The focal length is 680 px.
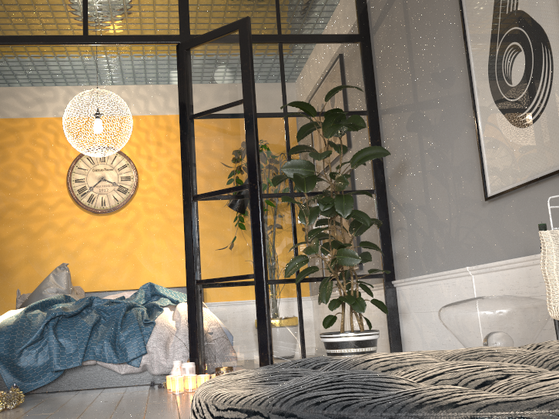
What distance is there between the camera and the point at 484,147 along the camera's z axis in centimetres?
326

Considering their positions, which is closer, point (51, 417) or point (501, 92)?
point (501, 92)

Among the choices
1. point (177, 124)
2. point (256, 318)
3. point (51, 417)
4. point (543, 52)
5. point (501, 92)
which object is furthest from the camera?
point (177, 124)

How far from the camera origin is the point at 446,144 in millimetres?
3733

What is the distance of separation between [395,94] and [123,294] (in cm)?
319

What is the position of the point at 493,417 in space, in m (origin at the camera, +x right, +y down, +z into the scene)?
(0.16, 0.16, 0.54)

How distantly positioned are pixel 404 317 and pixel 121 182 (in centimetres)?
369

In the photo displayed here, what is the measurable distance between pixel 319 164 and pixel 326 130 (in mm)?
667

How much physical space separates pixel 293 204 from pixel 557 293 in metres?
2.53

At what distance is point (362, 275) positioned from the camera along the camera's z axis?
463 cm

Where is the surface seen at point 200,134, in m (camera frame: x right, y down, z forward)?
(-0.53, -0.50, 4.50)

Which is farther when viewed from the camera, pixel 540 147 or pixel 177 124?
pixel 177 124

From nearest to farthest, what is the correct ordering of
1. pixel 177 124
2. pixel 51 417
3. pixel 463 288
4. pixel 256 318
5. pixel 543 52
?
pixel 543 52
pixel 51 417
pixel 463 288
pixel 256 318
pixel 177 124

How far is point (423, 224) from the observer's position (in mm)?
4113

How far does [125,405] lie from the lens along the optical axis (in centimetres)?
364

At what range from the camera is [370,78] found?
16.0 ft

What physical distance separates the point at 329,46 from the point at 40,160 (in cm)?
363

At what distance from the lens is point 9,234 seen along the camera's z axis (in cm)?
683

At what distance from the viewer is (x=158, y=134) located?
7.26m

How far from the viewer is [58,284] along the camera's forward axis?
5966mm

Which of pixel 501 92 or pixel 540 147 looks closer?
pixel 540 147

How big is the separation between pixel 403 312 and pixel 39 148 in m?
4.36

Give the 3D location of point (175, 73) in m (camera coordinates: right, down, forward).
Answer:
(-1.09, -1.43, 7.04)
